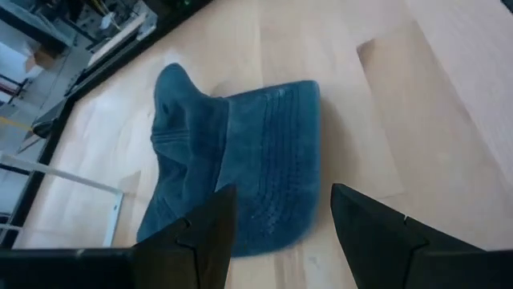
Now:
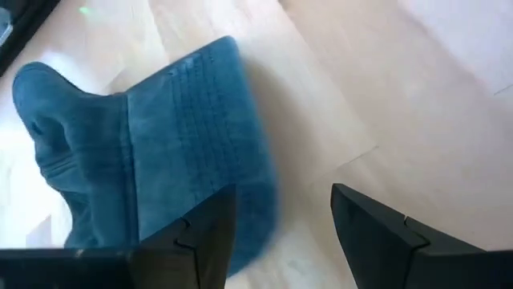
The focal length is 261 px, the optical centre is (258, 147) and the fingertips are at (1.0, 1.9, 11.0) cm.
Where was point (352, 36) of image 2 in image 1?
[408, 102]
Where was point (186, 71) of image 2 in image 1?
[278, 98]
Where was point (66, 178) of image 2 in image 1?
[168, 147]
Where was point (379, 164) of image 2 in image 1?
[402, 205]
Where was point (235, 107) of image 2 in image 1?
[306, 133]
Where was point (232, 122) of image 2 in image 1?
[301, 143]
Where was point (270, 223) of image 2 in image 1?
[306, 221]
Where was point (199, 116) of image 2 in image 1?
[280, 133]
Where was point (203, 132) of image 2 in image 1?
[280, 145]
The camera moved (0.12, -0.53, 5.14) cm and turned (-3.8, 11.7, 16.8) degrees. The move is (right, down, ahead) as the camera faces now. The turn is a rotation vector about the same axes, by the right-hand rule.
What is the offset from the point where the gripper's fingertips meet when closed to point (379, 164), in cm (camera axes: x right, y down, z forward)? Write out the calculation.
Same point in image 1: (402, 205)
Lens distortion: small
With the camera's turn undone = (402, 205) rotated by (3.8, -11.7, -16.8) degrees = (345, 151)
Disparity in x = 345 − 379 = -34 px
Pixels from centre = 345 − 258 = 87 px
Depth = (focal length × move right − pixels from centre × move ahead) / disparity = (261 × 0.12 − 87 × 5.14) / (-34) = (31.32 − 447.18) / (-34) = -415.86 / (-34) = 12.2 cm
Right of the camera = (x − centre x) × depth / focal length = (379 − 258) × 12.2 / 261 = 5.7 cm
Down from the camera = (y − centre y) × depth / focal length = (164 − 147) × 12.2 / 261 = 0.8 cm
Offset = (right, down, depth) − fingertips = (5.7, 0.8, 12.2) − (1.0, 1.9, 11.0) = (4.7, -1.1, 1.2) cm
Between the fingers? no
